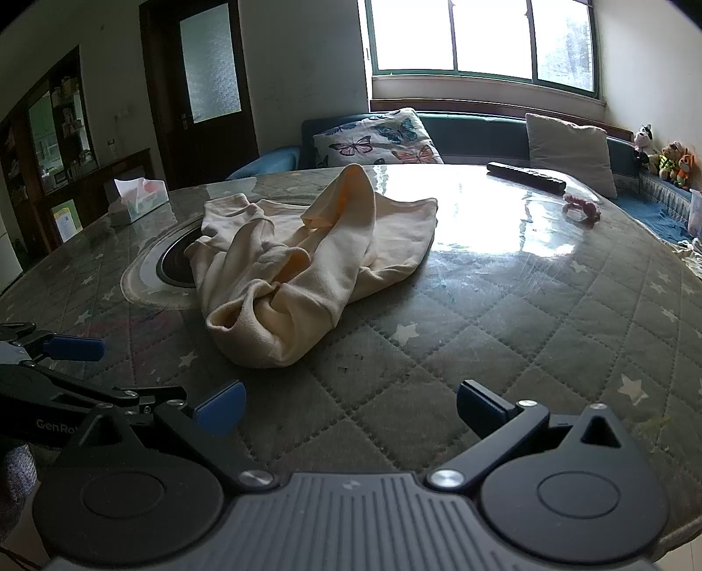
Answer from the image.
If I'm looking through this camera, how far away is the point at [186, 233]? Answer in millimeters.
Maybe 434 millimeters.

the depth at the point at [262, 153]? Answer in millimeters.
Approximately 1886 millimeters.

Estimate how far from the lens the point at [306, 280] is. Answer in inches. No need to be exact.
It's about 9 inches away.

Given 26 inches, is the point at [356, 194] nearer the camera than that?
yes

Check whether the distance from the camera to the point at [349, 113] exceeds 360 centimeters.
no

